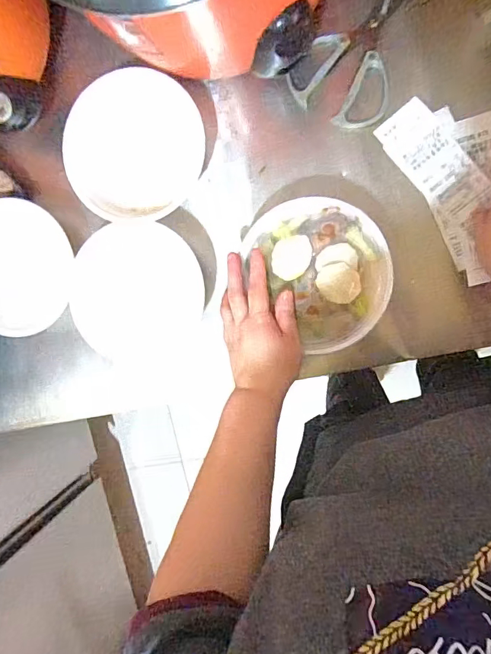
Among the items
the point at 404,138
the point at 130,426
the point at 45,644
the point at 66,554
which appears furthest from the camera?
the point at 130,426

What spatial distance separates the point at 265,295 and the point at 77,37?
0.384 meters

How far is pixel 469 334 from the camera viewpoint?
1.539ft

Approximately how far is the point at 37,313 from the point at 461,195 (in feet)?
1.636

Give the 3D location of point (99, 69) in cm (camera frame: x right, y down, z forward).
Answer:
(-17.9, -31.8, 52.4)

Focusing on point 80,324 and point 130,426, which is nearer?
point 80,324

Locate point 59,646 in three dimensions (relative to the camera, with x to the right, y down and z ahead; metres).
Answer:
(-0.409, 0.703, 0.936)

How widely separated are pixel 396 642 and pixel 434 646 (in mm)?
15

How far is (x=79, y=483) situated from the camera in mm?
1152

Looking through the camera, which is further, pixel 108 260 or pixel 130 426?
pixel 130 426

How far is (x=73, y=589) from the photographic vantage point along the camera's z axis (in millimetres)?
1026

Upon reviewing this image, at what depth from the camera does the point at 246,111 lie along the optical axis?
1.592 ft

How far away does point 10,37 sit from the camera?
43.9cm

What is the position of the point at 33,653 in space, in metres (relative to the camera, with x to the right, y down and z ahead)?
(-0.437, 0.674, 0.877)

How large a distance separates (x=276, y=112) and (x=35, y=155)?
1.007ft

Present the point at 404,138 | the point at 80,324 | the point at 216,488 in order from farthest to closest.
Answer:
1. the point at 80,324
2. the point at 404,138
3. the point at 216,488

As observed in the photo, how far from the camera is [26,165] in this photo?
537 mm

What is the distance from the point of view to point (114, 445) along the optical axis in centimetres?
133.7

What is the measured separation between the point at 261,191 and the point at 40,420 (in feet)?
1.414

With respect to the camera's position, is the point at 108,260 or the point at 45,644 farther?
the point at 45,644

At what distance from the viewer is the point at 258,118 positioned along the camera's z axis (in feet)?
1.593

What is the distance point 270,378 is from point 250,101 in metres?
0.314

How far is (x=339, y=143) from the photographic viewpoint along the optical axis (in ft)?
1.559
